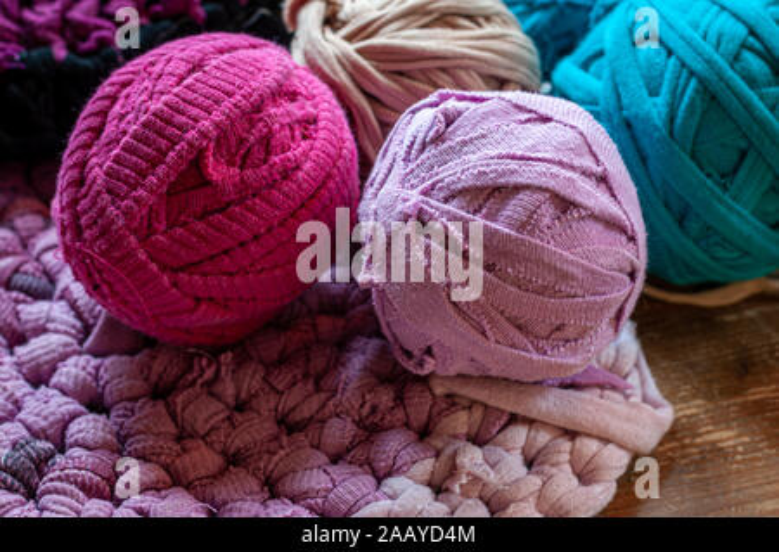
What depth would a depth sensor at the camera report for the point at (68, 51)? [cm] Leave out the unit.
46.8
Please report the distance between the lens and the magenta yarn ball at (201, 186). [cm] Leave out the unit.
39.5
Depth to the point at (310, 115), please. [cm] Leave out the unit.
41.6
